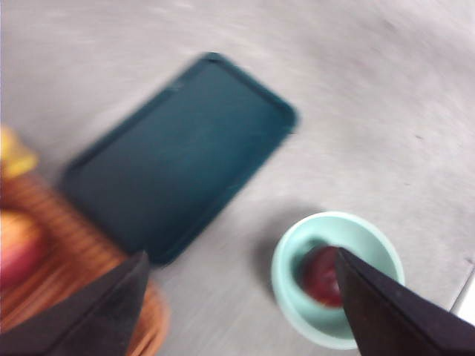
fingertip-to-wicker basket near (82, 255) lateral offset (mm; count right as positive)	-147
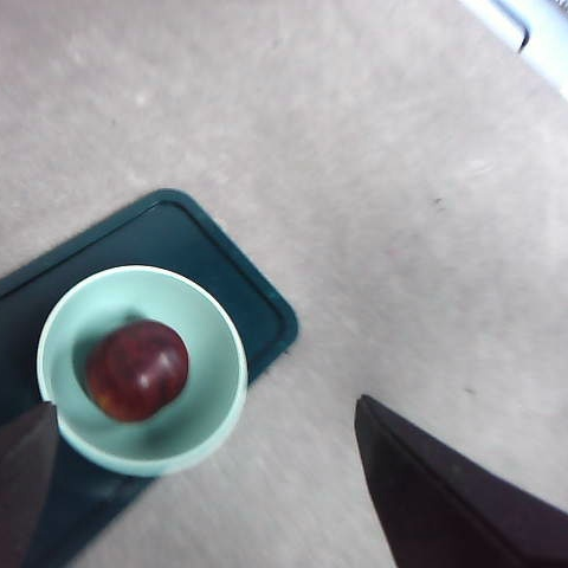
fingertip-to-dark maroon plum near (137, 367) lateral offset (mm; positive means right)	-42
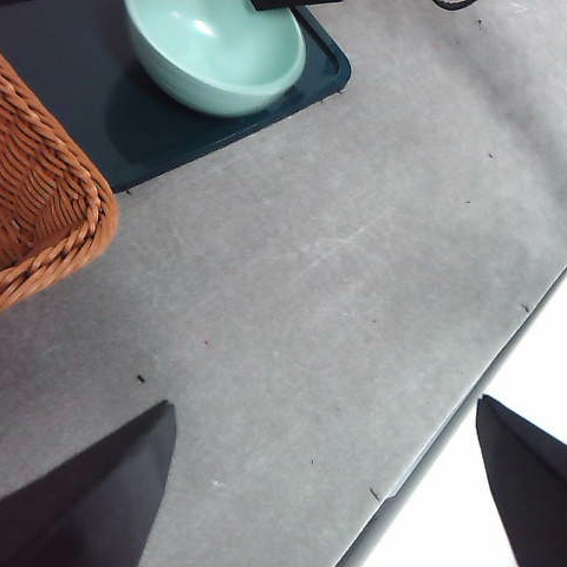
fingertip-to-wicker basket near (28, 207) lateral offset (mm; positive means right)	-164
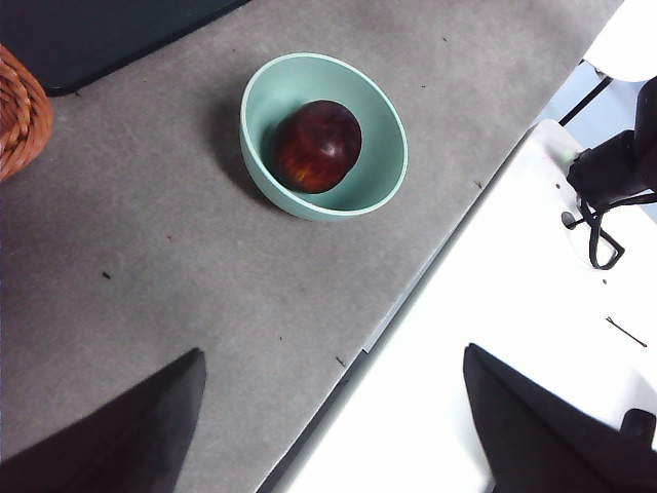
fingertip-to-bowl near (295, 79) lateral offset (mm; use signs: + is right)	-31
